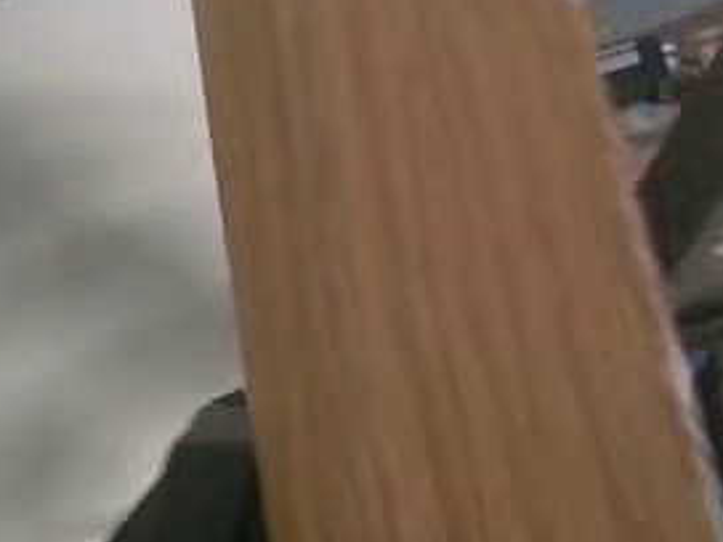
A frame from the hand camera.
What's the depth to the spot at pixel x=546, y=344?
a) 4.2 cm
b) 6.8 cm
b
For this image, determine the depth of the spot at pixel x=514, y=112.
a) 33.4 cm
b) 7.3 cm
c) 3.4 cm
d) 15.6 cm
b
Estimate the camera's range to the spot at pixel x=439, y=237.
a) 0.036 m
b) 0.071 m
b
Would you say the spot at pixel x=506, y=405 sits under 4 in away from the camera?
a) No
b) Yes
b
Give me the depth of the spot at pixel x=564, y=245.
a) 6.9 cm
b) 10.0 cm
a
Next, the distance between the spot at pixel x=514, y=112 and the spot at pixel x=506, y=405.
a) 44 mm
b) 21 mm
b
